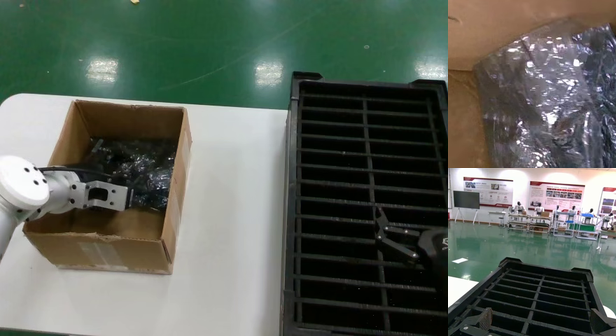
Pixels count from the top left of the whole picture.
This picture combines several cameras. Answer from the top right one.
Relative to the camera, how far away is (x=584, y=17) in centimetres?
17.4

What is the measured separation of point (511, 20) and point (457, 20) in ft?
0.11

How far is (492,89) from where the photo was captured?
0.25 meters

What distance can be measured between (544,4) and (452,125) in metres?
0.16

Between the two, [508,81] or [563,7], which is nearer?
[563,7]

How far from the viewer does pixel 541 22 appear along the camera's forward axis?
0.18 metres

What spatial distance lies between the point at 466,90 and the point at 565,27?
141 millimetres

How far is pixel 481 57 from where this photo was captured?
23.8 centimetres

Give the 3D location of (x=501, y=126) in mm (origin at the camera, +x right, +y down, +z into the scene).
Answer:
(-30, 42, 256)

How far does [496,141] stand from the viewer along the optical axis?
262mm

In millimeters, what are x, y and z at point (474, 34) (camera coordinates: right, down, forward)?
(-41, -36, 186)

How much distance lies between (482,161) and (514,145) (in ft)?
0.17

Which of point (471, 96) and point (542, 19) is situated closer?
point (542, 19)

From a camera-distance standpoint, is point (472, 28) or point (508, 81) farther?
point (508, 81)

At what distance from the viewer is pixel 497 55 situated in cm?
22.9

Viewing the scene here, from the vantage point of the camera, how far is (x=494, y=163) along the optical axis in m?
0.27

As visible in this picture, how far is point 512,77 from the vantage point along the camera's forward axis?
0.742 feet
